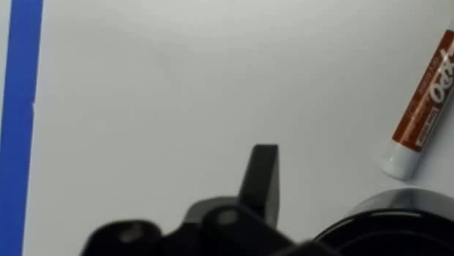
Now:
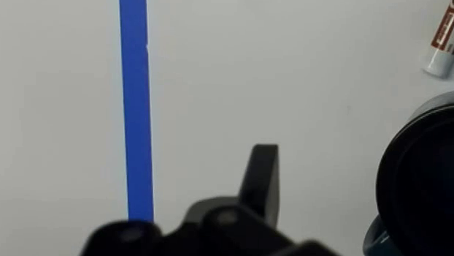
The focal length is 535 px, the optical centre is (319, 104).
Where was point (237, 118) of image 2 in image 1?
[138, 212]
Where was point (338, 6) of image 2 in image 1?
[276, 80]
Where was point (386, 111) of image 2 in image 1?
[327, 218]
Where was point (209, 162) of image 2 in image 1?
hidden
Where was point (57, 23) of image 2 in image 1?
out of view
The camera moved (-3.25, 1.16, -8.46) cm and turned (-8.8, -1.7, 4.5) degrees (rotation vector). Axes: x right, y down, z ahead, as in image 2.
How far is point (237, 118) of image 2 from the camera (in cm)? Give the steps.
Same point in image 1: (138, 212)
Lens distortion: small
Without the rotation = (138, 212) rotated by (8.8, 1.7, -4.5) degrees = (165, 141)
Disparity in x = 165 - 237 = -72 px
Pixels from centre = 165 - 319 = -154 px
Depth = (focal length × move right - pixels from centre × move ahead) / disparity = (535 × (-3.25) - (-154) × (-8.46)) / (-72) = (-1738.75 - 1302.84) / (-72) = -3041.59 / (-72) = 42.2 cm
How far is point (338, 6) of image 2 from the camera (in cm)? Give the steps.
Same point in image 1: (276, 80)
Lens distortion: small
Without the rotation = (276, 80) rotated by (8.8, 1.7, -4.5) degrees = (286, 0)
Disparity in x = 286 - 338 = -52 px
Pixels from centre = 286 - 319 = -33 px
Depth = (focal length × move right - pixels from centre × move ahead) / disparity = (535 × (-3.25) - (-33) × (-8.46)) / (-52) = (-1738.75 - 279.18) / (-52) = -2017.93 / (-52) = 38.8 cm
